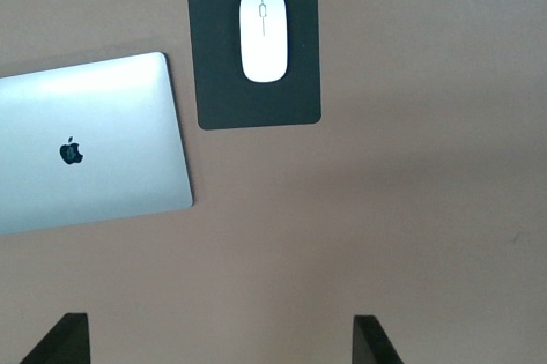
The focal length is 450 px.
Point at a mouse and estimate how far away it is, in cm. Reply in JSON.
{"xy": [264, 39], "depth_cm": 55.9}
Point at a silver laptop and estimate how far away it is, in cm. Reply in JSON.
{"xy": [76, 143], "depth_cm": 60.2}
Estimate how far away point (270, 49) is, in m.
0.563
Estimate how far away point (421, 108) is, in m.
0.597
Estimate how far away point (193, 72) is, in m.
0.589
